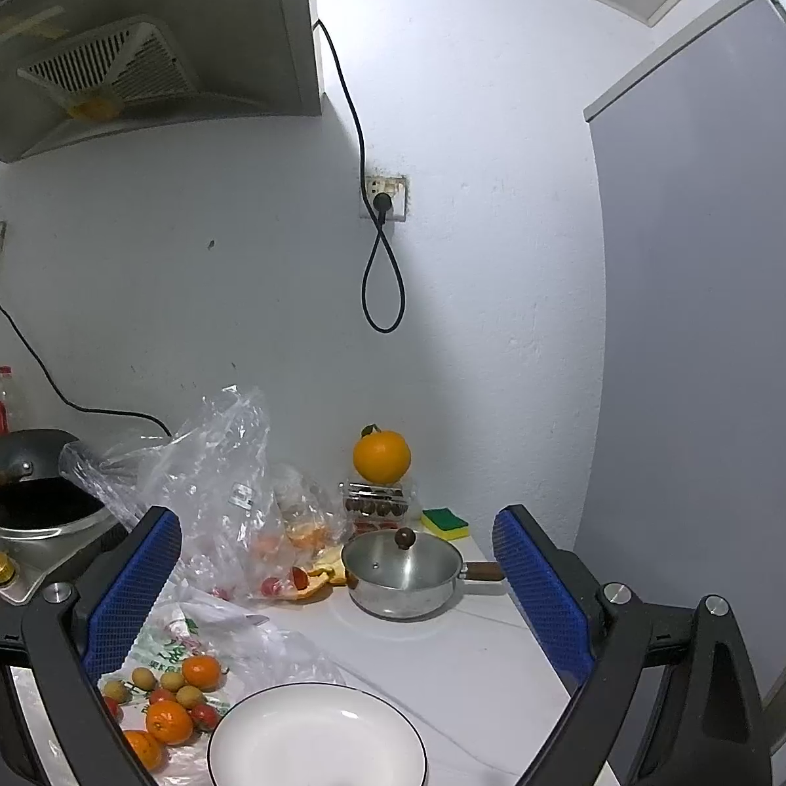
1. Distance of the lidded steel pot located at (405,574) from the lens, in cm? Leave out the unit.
54.4
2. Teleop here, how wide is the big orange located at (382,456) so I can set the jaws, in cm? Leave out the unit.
9.9
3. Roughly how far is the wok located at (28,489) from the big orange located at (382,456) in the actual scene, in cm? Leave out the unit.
58.7
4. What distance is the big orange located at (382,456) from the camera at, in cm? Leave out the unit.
64.1
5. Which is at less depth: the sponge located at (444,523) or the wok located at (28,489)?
wok
